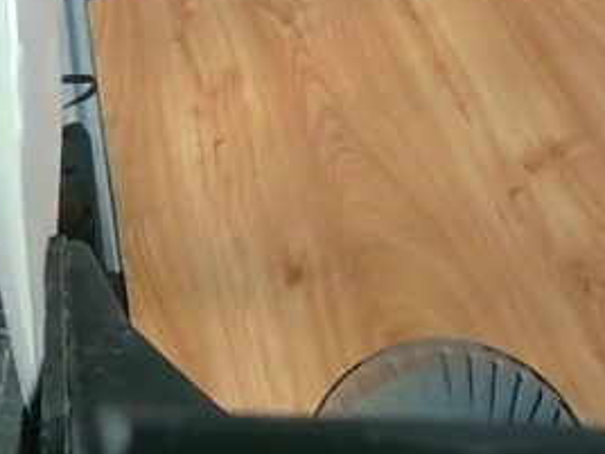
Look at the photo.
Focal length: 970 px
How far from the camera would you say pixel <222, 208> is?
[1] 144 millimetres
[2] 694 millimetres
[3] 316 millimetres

2

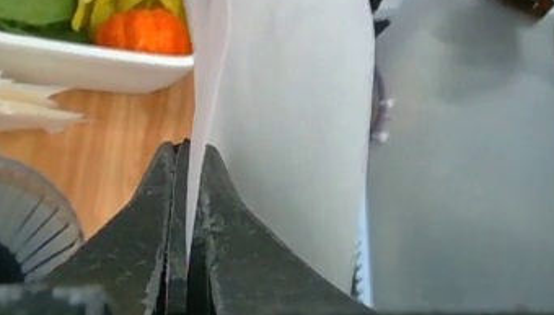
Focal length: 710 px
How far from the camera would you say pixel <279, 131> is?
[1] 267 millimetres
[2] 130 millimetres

2

